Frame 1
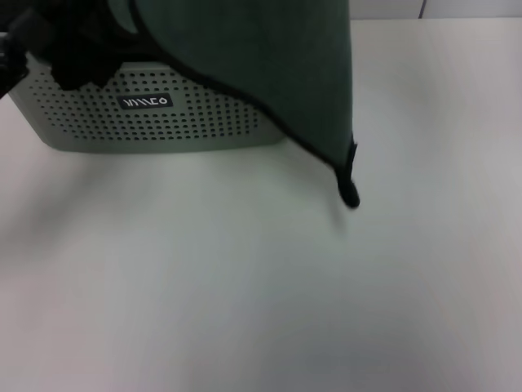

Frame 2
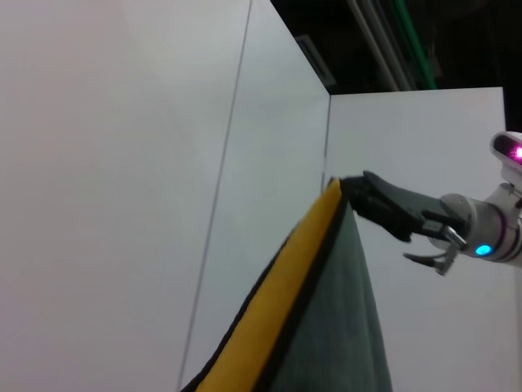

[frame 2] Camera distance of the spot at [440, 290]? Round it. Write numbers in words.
ninety-one centimetres
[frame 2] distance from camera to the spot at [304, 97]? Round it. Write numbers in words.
one hundred six centimetres
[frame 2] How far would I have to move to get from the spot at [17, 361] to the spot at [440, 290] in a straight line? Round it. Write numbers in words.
seventy-three centimetres
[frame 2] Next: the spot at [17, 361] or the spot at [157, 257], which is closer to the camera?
the spot at [17, 361]
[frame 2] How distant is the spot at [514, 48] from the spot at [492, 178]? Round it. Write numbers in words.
two hundred forty-six centimetres
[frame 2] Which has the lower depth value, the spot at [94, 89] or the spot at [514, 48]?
the spot at [94, 89]
